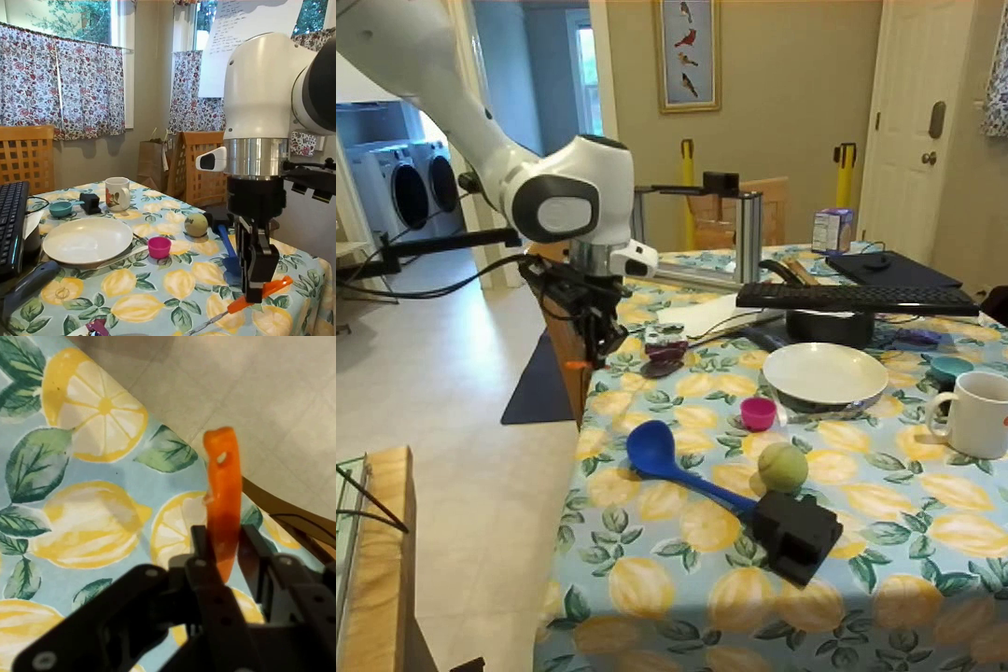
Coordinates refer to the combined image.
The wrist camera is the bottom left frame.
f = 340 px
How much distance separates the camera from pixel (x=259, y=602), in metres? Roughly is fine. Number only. 0.14
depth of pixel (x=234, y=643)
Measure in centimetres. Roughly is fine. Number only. 8
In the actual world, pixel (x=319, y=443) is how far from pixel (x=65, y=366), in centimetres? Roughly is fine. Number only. 106
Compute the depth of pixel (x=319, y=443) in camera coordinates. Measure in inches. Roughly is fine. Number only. 44
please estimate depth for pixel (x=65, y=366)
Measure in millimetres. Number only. 223
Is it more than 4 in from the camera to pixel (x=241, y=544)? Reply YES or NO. YES
